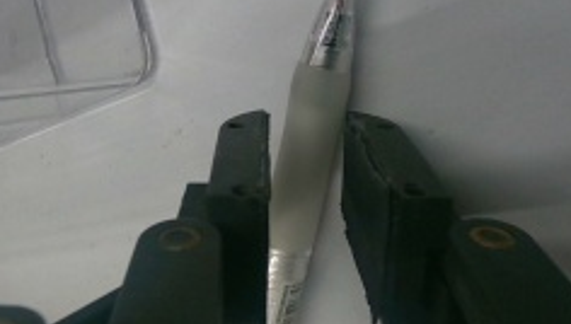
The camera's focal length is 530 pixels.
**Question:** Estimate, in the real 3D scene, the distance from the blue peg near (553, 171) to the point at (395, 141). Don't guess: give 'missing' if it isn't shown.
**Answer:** missing

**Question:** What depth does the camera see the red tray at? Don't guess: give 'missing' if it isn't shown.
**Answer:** missing

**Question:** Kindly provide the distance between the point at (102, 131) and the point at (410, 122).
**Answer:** 9.1 cm

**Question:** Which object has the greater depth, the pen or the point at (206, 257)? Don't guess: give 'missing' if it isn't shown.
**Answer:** the pen

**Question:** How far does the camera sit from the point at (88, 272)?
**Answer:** 16.7 cm

